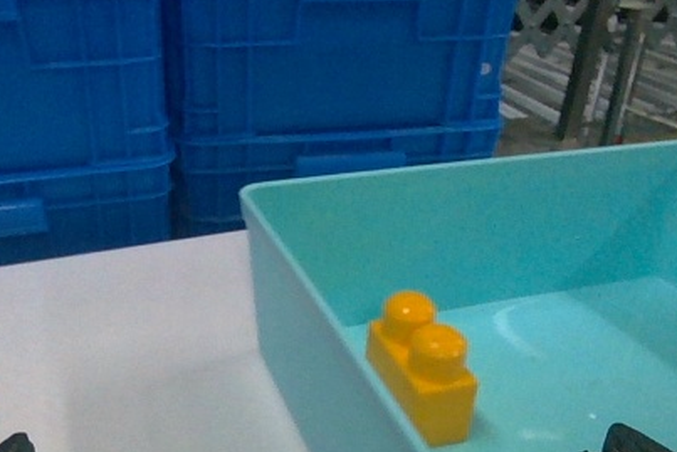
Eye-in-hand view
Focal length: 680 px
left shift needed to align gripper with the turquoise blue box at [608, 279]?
No
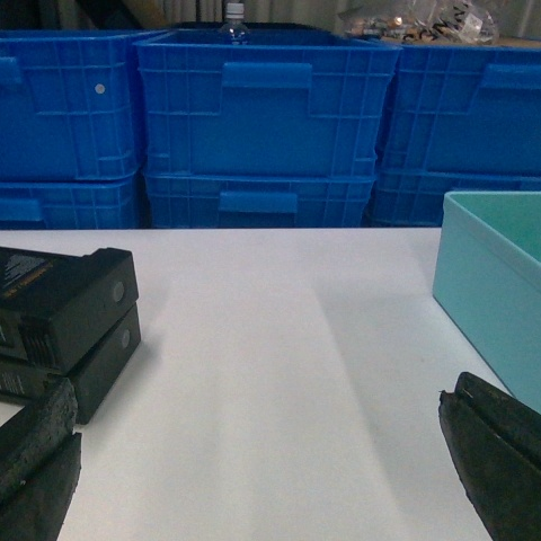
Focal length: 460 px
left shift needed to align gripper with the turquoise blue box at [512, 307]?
No
